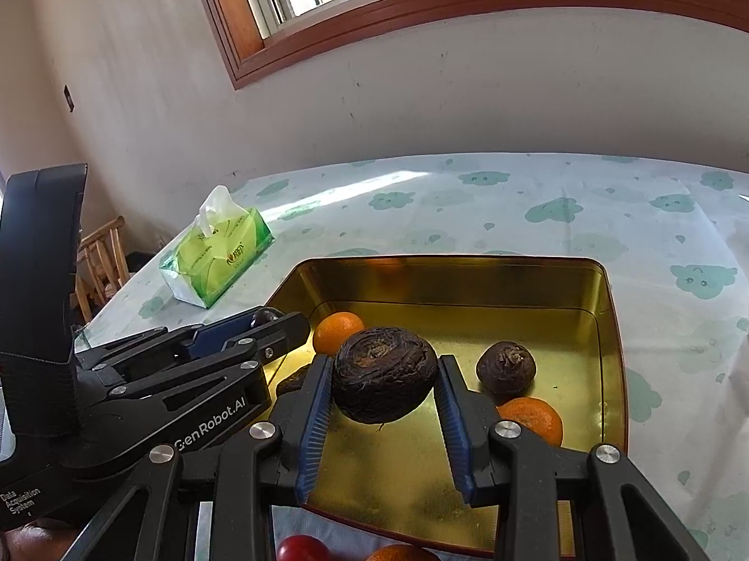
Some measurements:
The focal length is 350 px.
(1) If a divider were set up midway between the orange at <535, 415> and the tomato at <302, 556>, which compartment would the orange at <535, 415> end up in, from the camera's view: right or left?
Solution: right
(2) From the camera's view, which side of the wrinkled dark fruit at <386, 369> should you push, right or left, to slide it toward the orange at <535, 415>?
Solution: left
